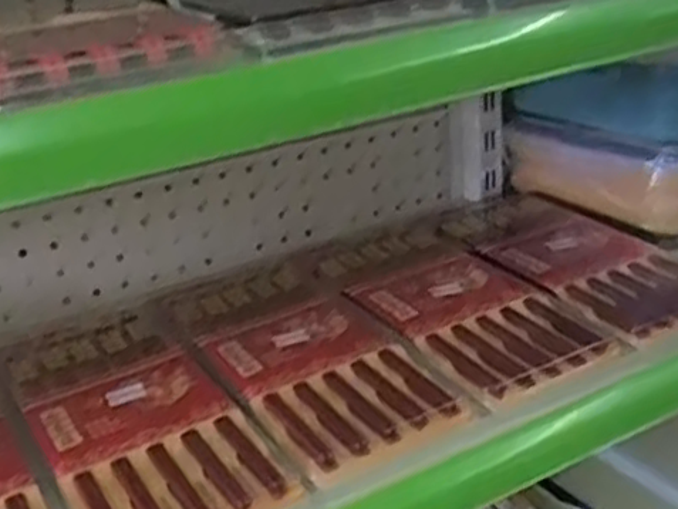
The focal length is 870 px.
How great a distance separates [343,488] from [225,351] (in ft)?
0.495

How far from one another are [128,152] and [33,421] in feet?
0.782

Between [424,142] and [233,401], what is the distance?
387mm

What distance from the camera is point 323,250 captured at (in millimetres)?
741

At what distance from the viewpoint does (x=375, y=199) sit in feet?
2.717

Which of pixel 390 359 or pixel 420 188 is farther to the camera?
pixel 420 188

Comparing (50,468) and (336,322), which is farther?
(336,322)

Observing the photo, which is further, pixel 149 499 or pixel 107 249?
pixel 107 249

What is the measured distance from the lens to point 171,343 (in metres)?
0.615

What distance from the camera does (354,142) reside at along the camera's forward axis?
800mm

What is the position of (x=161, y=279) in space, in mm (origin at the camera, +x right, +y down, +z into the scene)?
(-152, 21, 753)

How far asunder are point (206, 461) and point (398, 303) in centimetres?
19.7

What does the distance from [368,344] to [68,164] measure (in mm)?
282

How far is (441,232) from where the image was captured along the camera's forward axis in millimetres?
742

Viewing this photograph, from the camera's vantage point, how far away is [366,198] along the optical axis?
2.697ft

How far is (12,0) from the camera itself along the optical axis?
0.622m

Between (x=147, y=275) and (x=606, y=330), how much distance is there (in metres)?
0.382

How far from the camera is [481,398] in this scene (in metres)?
0.535

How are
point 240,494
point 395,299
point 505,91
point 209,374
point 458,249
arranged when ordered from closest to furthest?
point 240,494 → point 209,374 → point 395,299 → point 458,249 → point 505,91

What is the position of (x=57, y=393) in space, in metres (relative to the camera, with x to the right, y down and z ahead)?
(-0.181, 0.089, 0.565)

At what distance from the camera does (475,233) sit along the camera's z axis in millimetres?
745

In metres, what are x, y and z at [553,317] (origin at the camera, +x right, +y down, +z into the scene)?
(0.148, 0.044, 0.600)

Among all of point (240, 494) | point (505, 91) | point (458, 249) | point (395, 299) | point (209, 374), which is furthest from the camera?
point (505, 91)
